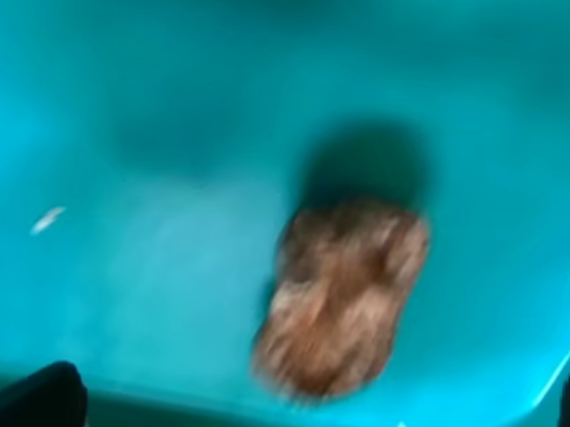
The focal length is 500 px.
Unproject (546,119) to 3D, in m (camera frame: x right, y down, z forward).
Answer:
(0.065, -0.024, 0.119)

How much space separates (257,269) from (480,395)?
0.088 m

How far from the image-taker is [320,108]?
0.399 feet

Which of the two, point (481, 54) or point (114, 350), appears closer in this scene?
point (481, 54)

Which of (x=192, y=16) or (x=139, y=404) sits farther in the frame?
(x=139, y=404)

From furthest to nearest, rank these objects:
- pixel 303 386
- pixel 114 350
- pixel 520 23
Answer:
1. pixel 114 350
2. pixel 303 386
3. pixel 520 23

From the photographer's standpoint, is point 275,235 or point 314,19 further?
point 275,235

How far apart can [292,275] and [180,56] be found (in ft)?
0.190

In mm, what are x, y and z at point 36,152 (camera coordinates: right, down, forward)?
(-63, -15, 132)

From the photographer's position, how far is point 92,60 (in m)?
0.120

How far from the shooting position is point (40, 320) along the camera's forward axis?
15.7 centimetres

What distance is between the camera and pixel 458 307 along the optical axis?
147mm

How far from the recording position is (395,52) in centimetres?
11.5

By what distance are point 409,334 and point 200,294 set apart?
6.5cm

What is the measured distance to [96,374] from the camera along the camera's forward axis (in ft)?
0.548

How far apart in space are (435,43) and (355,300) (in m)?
0.063

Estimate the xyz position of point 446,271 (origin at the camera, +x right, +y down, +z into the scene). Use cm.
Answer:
(4.7, 1.7, 14.1)

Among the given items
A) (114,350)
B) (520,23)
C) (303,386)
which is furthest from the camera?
(114,350)

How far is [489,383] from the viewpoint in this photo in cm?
16.0

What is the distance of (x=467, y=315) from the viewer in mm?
148

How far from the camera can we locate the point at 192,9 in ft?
0.372

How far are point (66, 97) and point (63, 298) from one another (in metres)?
0.062
